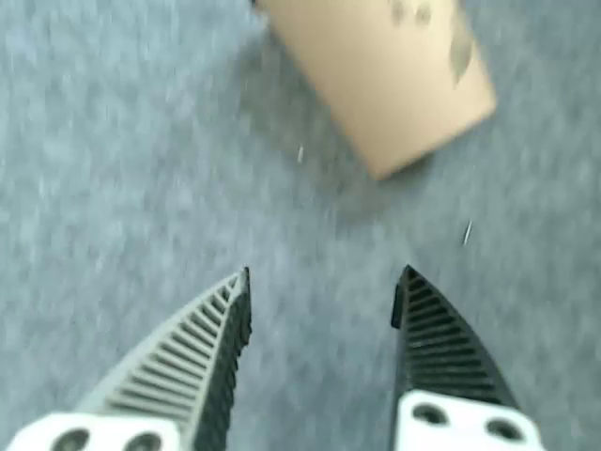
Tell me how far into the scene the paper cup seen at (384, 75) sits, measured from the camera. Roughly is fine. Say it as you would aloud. One hundred forty-one millimetres.
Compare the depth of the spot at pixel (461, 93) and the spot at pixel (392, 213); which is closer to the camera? The spot at pixel (461, 93).
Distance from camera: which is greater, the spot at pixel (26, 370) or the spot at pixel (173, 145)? The spot at pixel (173, 145).
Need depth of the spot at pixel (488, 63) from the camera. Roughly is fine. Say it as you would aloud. Two hundred three millimetres.
